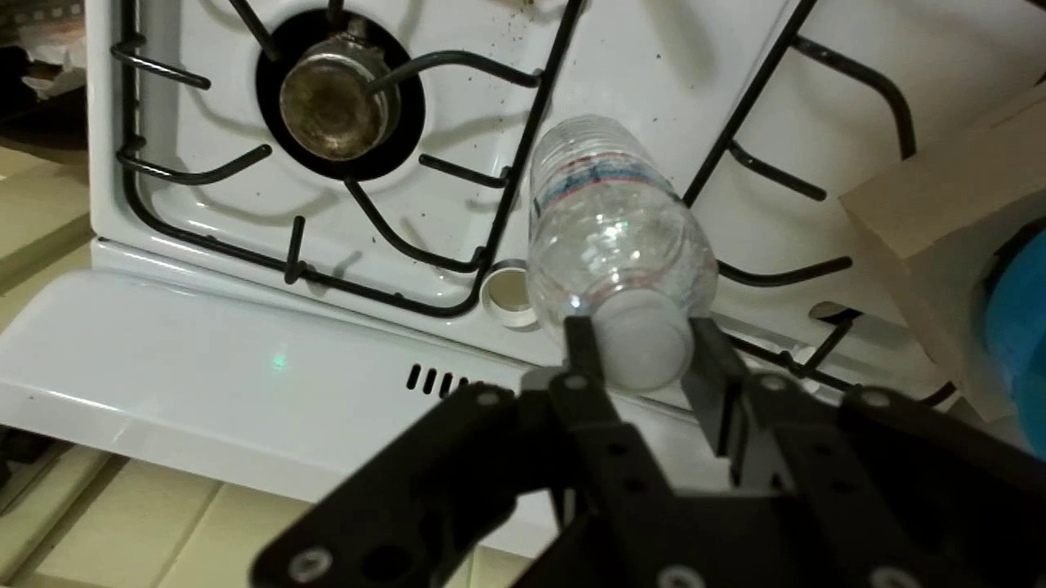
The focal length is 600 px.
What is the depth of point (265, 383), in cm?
36.2
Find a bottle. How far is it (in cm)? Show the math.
Pixel: (623, 260)
Edge pixels: (536, 311), (683, 203)
Size in the image = sqrt((683 - 536)^2 + (311 - 203)^2) = 182 px
Physical size: about 5.8 cm
Depth = focal length * physical size / size in the image = 600 * 5.8 / 182 = 19.1 cm
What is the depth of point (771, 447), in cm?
10.1
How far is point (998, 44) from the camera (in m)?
0.30
